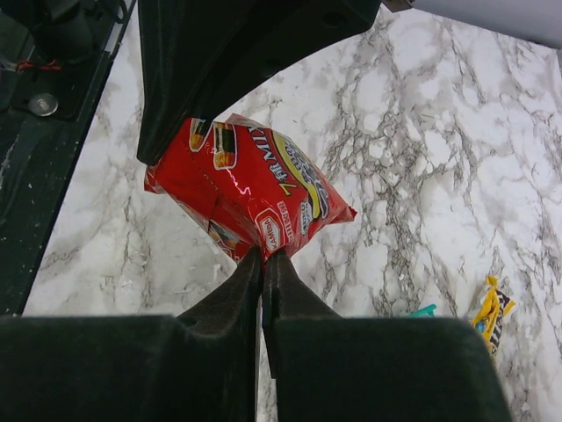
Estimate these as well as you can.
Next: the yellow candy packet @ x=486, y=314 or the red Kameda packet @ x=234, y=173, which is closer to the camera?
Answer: The red Kameda packet is the nearer one.
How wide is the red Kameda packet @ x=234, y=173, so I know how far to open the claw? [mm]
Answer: Something like 73 millimeters.
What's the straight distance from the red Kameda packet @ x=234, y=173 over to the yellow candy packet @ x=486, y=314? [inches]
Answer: I get 15.3 inches.
